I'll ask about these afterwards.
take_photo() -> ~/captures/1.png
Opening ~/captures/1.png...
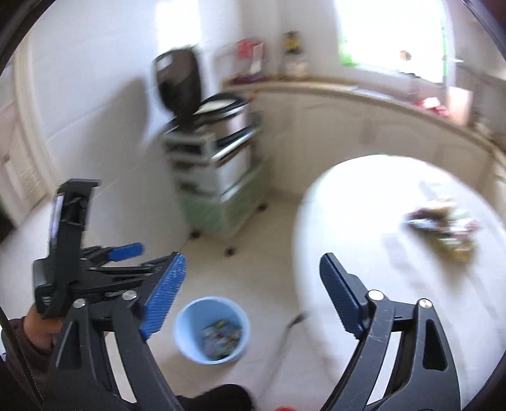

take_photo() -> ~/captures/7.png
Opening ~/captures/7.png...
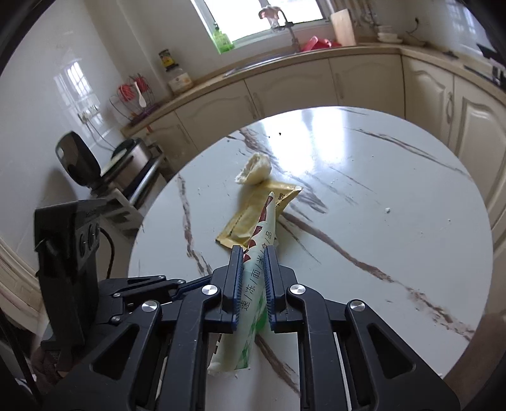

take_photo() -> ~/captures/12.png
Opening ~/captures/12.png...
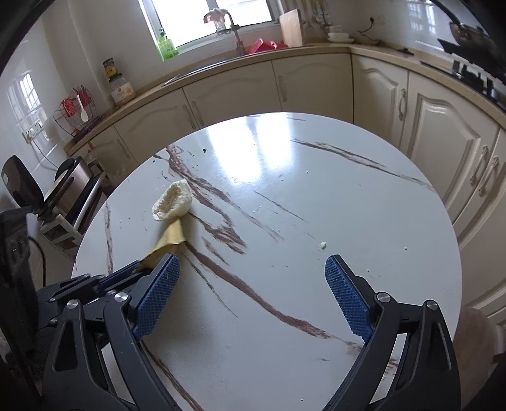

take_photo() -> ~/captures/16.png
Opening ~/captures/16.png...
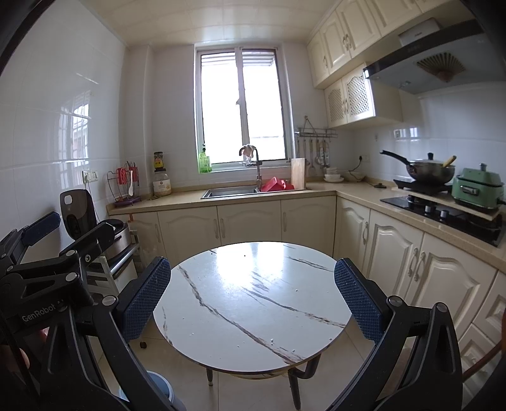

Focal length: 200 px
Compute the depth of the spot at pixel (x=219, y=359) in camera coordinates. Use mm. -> 281 millimeters
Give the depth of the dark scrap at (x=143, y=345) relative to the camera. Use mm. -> 904 millimeters
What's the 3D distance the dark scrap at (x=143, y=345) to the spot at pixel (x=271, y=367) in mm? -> 1182 millimeters
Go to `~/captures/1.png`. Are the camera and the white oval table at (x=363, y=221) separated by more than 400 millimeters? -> no
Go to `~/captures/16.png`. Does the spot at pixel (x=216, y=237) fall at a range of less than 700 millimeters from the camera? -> no
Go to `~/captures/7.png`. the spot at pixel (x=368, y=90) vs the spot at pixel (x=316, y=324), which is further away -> the spot at pixel (x=368, y=90)
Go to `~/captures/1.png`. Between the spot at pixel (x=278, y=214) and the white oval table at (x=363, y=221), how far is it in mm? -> 1081 millimeters
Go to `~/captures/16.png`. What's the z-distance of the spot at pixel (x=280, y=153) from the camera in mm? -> 1934 millimeters
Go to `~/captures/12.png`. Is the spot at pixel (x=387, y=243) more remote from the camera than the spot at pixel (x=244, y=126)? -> no
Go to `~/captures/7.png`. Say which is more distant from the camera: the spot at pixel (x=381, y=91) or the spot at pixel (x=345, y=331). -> the spot at pixel (x=381, y=91)
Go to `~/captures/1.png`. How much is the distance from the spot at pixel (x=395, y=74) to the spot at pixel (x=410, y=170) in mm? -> 1212 millimeters
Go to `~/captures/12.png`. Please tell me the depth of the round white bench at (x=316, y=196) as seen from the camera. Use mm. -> 212 millimeters
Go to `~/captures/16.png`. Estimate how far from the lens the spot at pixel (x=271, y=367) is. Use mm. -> 259 millimeters
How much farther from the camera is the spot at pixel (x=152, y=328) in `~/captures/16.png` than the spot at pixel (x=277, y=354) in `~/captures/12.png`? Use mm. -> 958 millimeters
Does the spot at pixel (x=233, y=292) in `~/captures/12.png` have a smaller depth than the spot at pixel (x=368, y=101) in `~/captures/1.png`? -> yes
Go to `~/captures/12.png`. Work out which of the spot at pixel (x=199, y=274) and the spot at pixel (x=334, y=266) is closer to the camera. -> the spot at pixel (x=334, y=266)
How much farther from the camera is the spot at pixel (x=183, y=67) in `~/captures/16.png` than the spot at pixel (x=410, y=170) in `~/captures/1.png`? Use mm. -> 1184 millimeters
